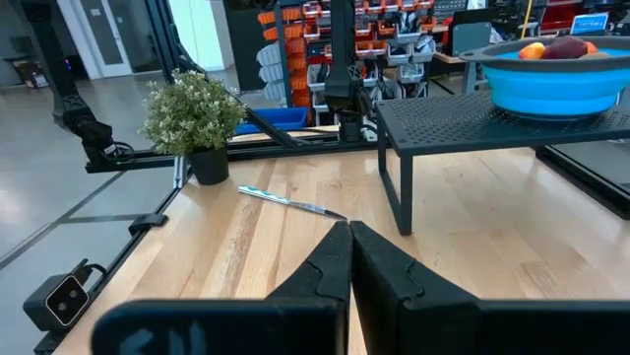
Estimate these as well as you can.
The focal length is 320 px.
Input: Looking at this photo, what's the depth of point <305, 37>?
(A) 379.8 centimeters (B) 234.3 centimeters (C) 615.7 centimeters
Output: (B) 234.3 centimeters
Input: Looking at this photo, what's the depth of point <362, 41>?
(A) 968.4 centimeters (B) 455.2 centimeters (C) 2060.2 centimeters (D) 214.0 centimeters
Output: (D) 214.0 centimeters
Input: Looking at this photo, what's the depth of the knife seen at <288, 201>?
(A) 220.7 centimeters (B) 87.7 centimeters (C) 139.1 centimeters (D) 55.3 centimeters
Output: (D) 55.3 centimeters
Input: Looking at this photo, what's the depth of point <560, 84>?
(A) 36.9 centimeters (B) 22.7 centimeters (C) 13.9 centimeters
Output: (A) 36.9 centimeters
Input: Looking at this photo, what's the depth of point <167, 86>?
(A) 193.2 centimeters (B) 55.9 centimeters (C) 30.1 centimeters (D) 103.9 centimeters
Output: (B) 55.9 centimeters
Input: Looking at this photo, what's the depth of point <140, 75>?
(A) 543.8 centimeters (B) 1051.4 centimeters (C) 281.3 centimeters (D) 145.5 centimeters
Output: (A) 543.8 centimeters
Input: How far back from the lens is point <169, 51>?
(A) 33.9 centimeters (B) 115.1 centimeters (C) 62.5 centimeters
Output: (C) 62.5 centimeters
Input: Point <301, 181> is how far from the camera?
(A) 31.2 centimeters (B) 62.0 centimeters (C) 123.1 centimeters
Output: (B) 62.0 centimeters
